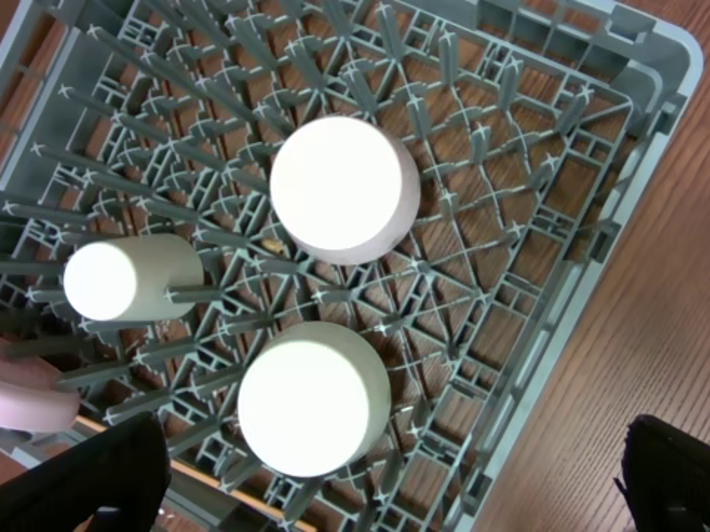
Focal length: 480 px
[INFO] depth to the spot at column 478, row 315: 40.7cm
[INFO] the spot at column 203, row 28–the spot at column 388, row 268 distance: 27.0cm
[INFO] camera range to the spot at column 388, row 268: 42.2cm
[INFO] the spot at column 672, row 491 vs the spot at column 203, row 28 closest: The spot at column 672, row 491
[INFO] the spot at column 234, row 213 → the spot at column 132, row 229 length: 10.9cm
[INFO] depth reading for the spot at column 234, row 213: 44.8cm
